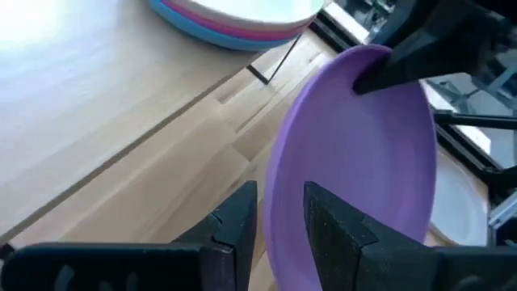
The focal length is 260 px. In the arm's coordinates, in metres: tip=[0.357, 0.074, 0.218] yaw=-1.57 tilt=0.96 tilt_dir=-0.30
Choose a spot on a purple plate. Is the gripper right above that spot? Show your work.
Purple plate: pixel (356, 144)
Going straight down, the gripper lands at: (190, 265)
Error right in the picture ≈ 0.093 m
Error up in the picture ≈ 0.074 m
Picture right, in the arm's axes = (cos(yaw), sin(yaw)) = (cos(-1.57), sin(-1.57)) = (0.001, -1.000)
Picture up, in the arm's axes = (-sin(yaw), cos(yaw)) = (1.000, 0.001)
Move = error right × picture right + error up × picture up = 0.093 × (0.001, -1.000) + 0.074 × (1.000, 0.001) = (0.074, -0.093) m
New position = tip + move = (0.357, 0.074) + (0.074, -0.093) = (0.431, -0.019) m
Length of the move = √(0.074² + (-0.093)²) = 0.119 m
Lined up (within 0.02 m)? 0.119 ≥ 0.02, so no
